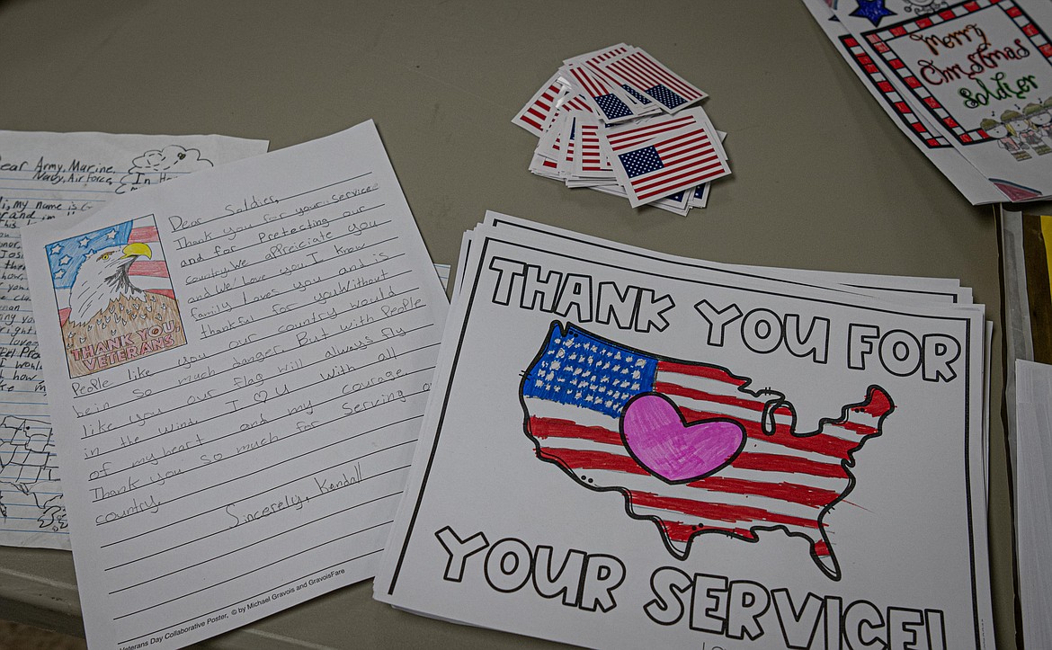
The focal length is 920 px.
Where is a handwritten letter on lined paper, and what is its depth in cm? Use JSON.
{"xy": [239, 387], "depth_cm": 49.5}
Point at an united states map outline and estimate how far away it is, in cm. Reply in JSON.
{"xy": [755, 431], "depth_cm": 46.8}
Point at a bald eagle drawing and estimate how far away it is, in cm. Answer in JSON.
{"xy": [113, 300], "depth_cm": 52.4}
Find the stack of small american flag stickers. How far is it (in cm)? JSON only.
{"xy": [626, 129], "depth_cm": 57.4}
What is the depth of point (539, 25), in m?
0.642
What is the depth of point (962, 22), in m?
0.615
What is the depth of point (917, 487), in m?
0.458
